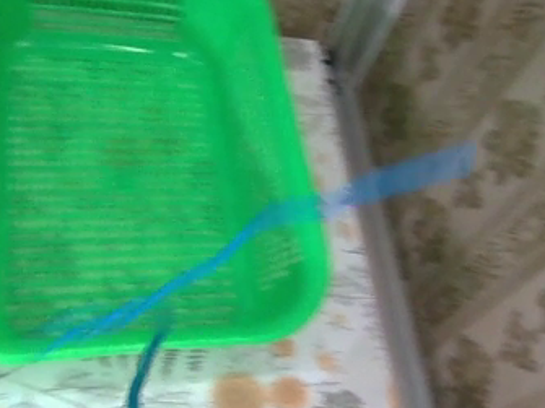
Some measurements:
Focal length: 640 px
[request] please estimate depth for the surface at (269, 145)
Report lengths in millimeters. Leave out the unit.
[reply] 526
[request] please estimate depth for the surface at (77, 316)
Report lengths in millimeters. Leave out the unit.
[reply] 479
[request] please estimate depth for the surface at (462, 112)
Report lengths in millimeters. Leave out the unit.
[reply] 547
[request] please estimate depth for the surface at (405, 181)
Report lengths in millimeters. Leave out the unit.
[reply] 637
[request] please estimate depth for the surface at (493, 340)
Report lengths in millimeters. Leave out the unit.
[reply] 489
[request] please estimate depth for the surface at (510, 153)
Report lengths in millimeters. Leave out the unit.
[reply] 482
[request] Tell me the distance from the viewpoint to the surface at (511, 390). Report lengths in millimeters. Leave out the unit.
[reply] 463
